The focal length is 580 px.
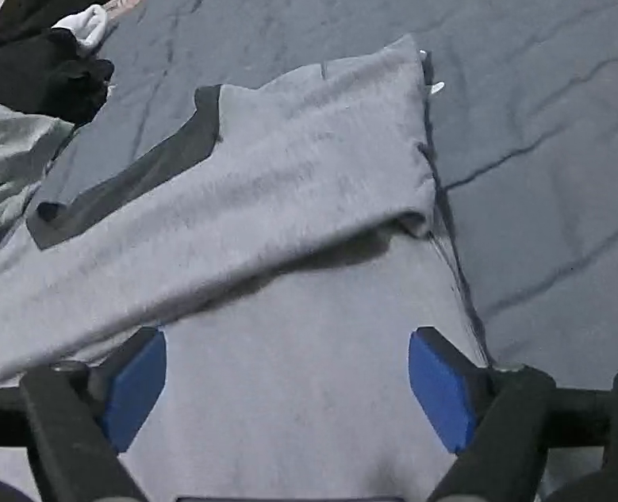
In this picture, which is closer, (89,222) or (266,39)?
(89,222)

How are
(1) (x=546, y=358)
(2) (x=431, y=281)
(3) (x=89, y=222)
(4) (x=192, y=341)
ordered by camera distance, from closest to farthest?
(1) (x=546, y=358)
(2) (x=431, y=281)
(4) (x=192, y=341)
(3) (x=89, y=222)

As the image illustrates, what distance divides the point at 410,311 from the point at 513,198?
8.1 centimetres

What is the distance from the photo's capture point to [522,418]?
8.0 centimetres

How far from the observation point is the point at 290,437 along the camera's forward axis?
24.6cm

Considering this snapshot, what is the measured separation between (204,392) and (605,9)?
34.0cm

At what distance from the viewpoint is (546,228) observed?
0.257 metres

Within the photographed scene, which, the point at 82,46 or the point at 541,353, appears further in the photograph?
the point at 82,46

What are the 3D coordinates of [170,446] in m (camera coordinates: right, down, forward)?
(-0.068, 0.098, 0.279)

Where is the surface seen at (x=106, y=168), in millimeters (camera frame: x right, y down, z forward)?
(-201, -80, 559)

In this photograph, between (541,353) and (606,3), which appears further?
(606,3)

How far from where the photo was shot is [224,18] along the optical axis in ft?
2.311

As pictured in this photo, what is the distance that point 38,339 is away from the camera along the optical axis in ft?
1.235

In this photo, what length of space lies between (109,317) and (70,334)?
3.7 cm

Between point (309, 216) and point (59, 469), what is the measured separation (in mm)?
254

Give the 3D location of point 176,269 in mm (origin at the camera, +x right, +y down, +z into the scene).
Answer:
(-80, 12, 351)

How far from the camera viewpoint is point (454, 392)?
98 mm

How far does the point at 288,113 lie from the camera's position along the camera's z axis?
40.8 cm

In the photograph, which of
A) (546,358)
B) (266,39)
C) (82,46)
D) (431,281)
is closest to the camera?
(546,358)

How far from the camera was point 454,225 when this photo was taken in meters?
0.289

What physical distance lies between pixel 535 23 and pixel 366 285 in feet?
0.750

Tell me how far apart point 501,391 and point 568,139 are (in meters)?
0.234

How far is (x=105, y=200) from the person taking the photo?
495 millimetres
